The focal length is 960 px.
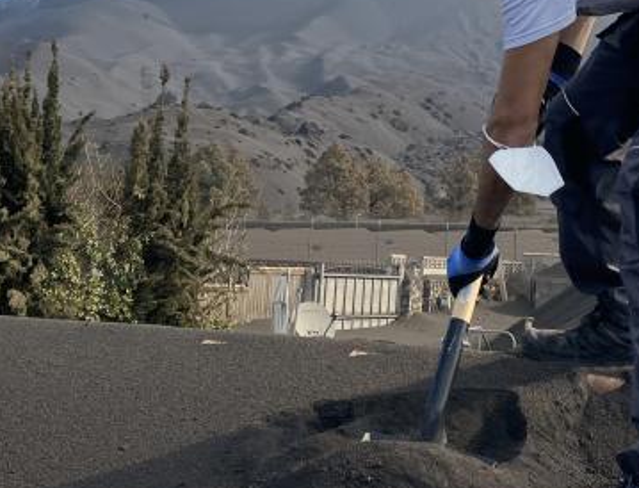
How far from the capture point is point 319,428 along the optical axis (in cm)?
285

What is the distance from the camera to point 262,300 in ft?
72.5

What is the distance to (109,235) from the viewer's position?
385 inches

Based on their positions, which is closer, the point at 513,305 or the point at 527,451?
the point at 527,451

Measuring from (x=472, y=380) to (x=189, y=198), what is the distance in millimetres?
7772

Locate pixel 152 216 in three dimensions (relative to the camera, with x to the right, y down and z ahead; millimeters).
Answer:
(-1685, -294, 10034)

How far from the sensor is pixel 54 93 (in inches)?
355

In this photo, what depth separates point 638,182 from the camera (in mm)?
2144

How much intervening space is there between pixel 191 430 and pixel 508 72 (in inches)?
54.4

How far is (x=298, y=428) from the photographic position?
111 inches

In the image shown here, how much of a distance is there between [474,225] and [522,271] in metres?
31.7

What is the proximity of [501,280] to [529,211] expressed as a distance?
2903 cm

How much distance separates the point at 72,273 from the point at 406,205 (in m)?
52.4

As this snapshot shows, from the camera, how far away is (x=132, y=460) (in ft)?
8.56

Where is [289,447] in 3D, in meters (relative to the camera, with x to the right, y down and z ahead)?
(-0.07, 0.53, 2.61)

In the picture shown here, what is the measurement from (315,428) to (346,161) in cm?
5955

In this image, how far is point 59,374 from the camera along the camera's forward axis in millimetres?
3230

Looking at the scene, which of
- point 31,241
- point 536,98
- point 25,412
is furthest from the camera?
point 31,241

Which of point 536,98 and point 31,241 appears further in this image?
point 31,241

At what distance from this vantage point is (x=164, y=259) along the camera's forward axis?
1002 cm

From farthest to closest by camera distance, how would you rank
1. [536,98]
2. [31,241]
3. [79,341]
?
[31,241] → [79,341] → [536,98]

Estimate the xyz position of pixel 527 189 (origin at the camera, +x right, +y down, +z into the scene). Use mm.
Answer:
(470, -121, 2135)

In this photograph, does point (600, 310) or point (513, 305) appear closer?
point (600, 310)
